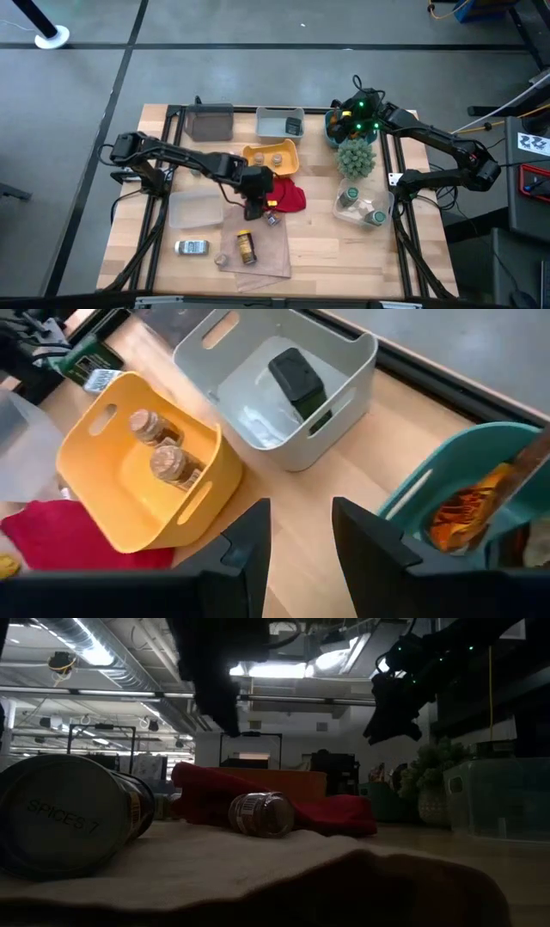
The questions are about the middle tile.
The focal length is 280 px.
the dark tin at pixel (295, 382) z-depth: 23.4 centimeters
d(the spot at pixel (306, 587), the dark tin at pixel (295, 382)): 18.2 centimeters
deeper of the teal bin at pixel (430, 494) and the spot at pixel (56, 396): the spot at pixel (56, 396)
